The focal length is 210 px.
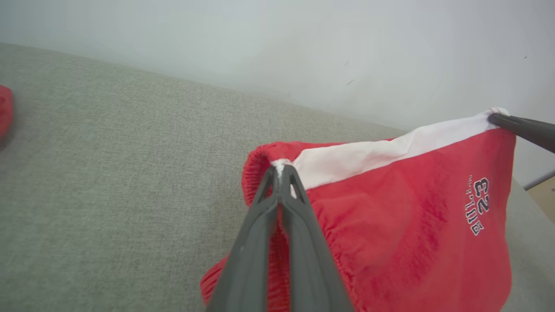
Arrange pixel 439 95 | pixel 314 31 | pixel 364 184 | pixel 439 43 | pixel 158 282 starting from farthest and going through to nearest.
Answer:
pixel 439 95 → pixel 439 43 → pixel 314 31 → pixel 364 184 → pixel 158 282

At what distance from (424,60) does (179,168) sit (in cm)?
50.6

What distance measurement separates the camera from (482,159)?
0.675 feet

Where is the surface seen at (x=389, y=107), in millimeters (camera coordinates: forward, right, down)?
(510, 273, -101)

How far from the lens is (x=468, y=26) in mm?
385

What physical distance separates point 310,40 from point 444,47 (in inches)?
11.01

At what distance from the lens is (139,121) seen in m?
0.185

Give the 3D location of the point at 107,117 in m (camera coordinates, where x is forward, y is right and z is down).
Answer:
(0.176, -0.144, -0.027)

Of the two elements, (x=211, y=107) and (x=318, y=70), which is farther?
(x=318, y=70)

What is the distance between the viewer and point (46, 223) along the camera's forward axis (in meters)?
0.113

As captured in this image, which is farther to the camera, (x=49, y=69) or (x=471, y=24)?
(x=471, y=24)

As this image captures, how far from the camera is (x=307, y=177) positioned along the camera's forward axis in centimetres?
12.8

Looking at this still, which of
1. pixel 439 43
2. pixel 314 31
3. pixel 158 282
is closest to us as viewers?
pixel 158 282

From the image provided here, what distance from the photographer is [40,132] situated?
0.484ft

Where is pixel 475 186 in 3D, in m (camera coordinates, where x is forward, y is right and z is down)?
(0.194, 0.189, 0.036)

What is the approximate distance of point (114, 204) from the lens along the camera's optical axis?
132 millimetres

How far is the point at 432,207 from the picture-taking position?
16.9 cm

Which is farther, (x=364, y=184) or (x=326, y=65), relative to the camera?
(x=326, y=65)

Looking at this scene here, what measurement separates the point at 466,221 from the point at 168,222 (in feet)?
0.781

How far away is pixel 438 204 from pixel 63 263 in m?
0.255

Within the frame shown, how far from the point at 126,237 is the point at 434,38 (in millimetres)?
551

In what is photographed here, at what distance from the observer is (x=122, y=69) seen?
241mm

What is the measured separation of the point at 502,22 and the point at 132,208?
659 millimetres
